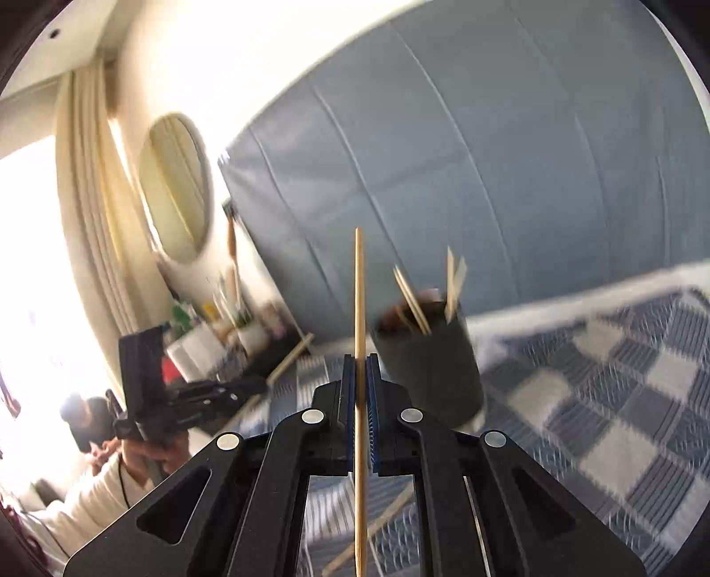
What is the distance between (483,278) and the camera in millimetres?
463

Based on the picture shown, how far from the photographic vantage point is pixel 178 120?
624 millimetres

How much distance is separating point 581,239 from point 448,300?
1.026 ft

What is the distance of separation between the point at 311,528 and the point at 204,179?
0.876 m

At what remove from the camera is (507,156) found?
346mm

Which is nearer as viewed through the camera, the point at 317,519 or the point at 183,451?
the point at 183,451

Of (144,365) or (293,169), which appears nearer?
(144,365)

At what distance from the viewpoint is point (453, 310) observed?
10.42 inches

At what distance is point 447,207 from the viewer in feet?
1.434

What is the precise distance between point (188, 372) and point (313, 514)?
48.9 cm

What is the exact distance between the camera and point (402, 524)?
206 millimetres

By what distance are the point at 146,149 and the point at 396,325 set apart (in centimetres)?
121.5

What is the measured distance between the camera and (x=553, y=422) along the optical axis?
227mm

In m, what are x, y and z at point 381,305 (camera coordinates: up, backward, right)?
(-0.024, -0.606, 0.060)

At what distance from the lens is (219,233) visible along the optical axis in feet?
2.542

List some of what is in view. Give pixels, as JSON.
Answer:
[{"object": "tan chopstick", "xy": [360, 289]}]

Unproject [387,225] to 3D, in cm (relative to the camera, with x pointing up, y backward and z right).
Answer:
(13.2, -50.9, 6.4)

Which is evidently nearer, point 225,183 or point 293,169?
point 293,169
